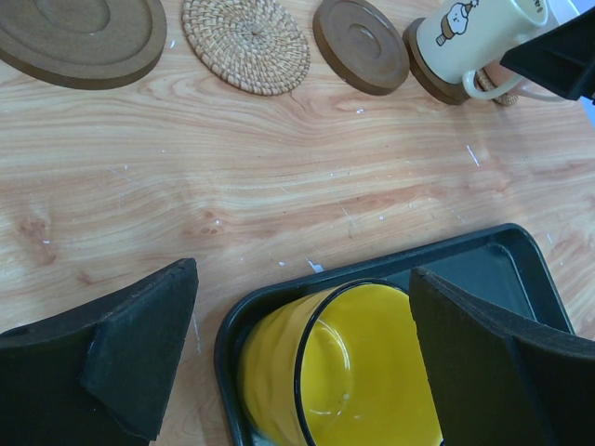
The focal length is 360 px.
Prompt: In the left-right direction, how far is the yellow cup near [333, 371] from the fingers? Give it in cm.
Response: right 2.0 cm

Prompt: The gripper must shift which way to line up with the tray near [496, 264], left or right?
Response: right

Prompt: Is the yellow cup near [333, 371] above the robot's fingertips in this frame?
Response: no

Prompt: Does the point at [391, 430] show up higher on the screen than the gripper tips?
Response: no

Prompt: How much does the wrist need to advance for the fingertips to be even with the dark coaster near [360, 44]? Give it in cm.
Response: 27.9 cm

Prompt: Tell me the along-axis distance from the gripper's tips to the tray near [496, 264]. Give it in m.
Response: 0.127 m

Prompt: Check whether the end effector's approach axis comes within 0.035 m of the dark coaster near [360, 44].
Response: no

